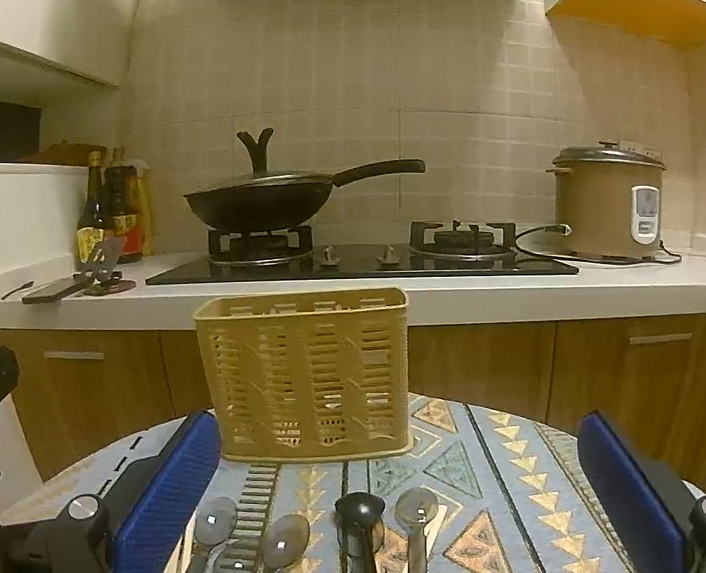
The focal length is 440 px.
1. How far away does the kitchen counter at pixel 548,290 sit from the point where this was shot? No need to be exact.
roughly 23 in
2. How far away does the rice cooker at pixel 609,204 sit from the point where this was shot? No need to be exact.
roughly 31 in
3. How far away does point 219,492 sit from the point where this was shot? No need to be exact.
roughly 14 in
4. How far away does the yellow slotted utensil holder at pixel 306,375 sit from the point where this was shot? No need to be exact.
roughly 14 in
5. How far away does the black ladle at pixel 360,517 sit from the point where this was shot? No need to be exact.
roughly 11 in
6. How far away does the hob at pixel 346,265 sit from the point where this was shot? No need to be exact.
roughly 29 in
